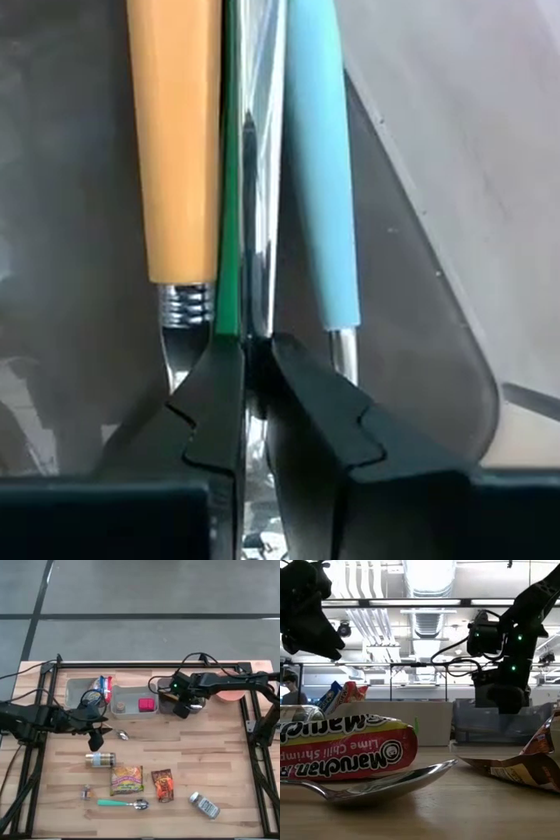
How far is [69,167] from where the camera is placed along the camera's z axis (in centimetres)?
11.9

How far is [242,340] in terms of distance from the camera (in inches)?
4.04

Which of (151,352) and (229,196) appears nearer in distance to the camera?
(229,196)

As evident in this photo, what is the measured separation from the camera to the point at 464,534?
39 millimetres

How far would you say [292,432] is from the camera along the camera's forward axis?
8.0cm

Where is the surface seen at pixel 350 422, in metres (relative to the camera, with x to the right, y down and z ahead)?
(0.009, 0.018, 0.071)

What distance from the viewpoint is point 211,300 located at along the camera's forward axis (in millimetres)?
107

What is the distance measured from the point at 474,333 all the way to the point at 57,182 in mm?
115

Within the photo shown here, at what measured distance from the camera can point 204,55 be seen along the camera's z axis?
99 millimetres

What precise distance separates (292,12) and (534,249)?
0.316 ft

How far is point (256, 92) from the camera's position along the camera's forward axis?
0.10 metres

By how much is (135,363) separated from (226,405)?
0.194 feet

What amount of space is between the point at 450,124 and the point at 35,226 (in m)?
0.11

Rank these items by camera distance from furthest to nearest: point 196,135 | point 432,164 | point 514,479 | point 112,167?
point 432,164 > point 112,167 > point 196,135 > point 514,479

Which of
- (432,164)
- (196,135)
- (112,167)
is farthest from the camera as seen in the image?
(432,164)

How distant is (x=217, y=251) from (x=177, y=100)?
30 millimetres

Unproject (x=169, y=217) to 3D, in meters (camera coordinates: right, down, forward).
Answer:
(-0.021, -0.012, 0.103)

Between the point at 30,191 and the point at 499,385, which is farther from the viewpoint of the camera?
the point at 499,385

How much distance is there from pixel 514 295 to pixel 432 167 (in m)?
0.04

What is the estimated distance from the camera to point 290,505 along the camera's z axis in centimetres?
8.4

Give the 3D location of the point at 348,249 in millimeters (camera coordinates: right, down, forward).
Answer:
(15, -7, 128)

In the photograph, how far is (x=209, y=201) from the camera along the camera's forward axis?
10.4 centimetres

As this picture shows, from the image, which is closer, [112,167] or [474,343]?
[112,167]
